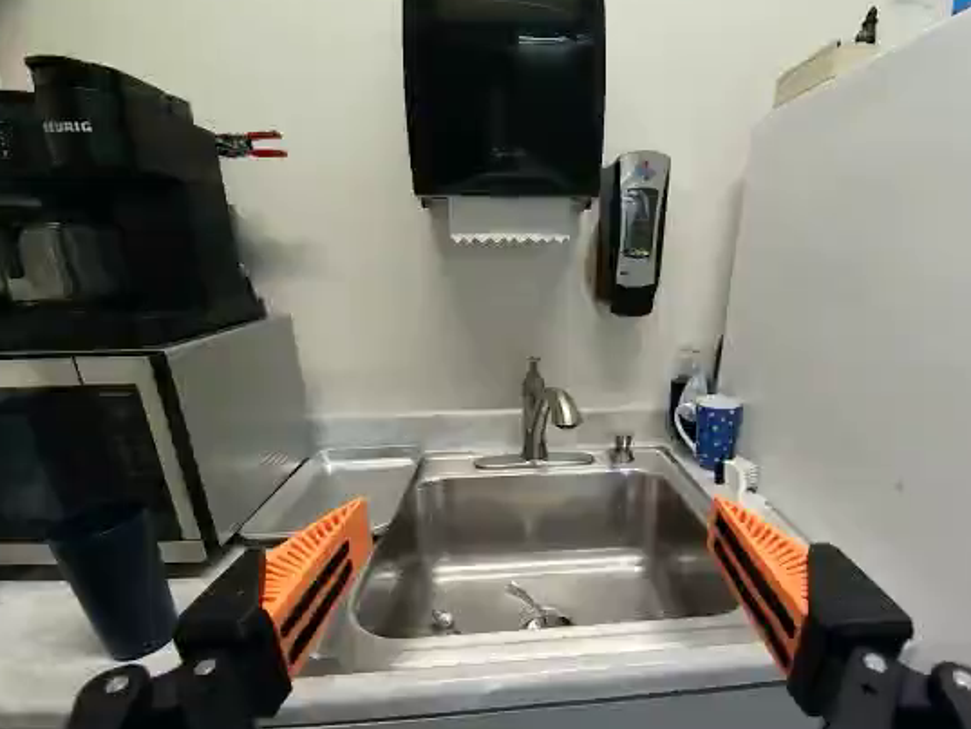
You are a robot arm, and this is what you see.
depth of the silver tray
about 32.8 inches
Let me check the distance from the dark blue cup to the silver tray.
about 15.4 inches
please estimate depth for the dark blue cup
about 17.6 inches
What is the true 3D distance from the blue mug to the sink?
about 18.0 inches
